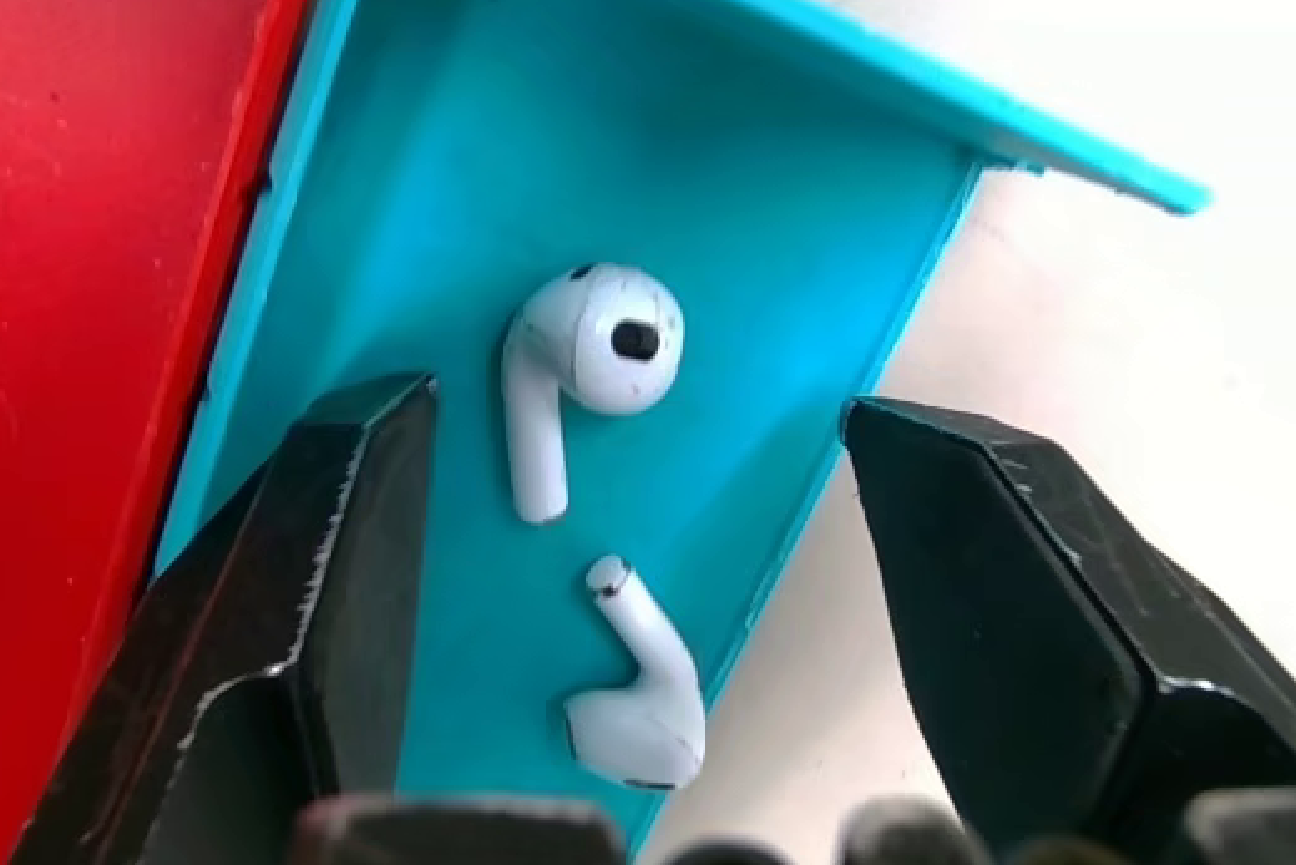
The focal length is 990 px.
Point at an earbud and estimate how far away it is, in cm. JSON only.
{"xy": [599, 335], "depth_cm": 9.3}
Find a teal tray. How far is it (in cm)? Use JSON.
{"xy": [539, 88], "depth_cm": 9.4}
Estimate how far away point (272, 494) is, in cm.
7.5
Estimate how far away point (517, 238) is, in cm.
9.9
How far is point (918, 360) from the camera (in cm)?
11.4
